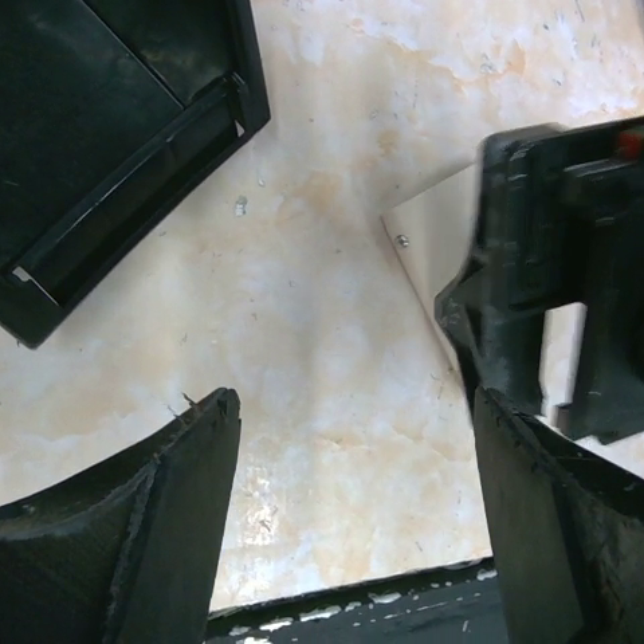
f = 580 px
how far do the fingers have to go forward to get to the black tray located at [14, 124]
Use centimetres. ~10.1 centimeters
Is the black tray rightward of where the gripper currently is? Write 1 for yes and 0 for no. 0
